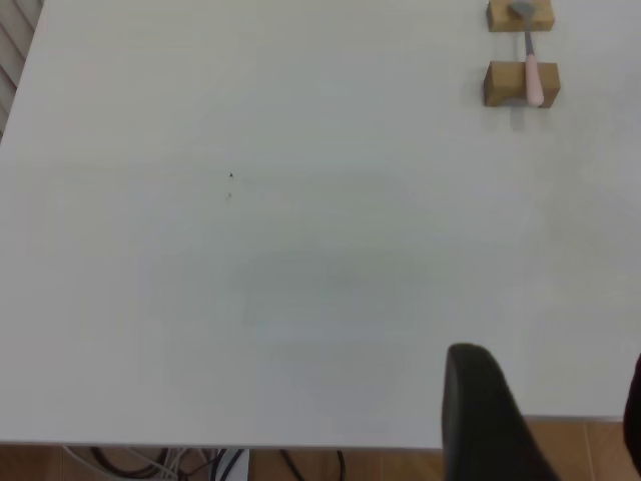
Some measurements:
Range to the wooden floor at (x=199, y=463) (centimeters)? 116.4 cm
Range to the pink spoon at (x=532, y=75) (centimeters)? 54.0 cm
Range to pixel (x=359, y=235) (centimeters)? 51.8 cm
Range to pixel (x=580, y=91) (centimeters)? 57.7 cm
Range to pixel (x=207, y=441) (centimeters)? 45.1 cm
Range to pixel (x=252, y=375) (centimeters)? 47.0 cm
